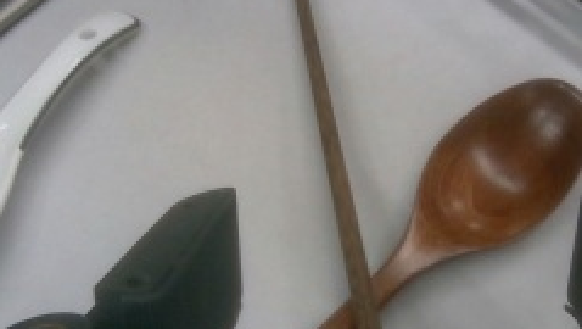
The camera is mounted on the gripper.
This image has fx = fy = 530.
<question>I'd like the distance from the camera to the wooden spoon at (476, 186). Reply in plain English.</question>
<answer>Maybe 0.155m.</answer>
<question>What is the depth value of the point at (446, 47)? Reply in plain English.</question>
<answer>Close to 0.196m.</answer>
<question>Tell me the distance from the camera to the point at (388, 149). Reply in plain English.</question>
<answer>I'd estimate 0.181m.</answer>
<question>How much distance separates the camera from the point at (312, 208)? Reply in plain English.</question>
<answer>Estimated at 0.176m.</answer>
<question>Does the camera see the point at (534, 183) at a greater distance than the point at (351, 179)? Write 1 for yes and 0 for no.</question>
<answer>0</answer>
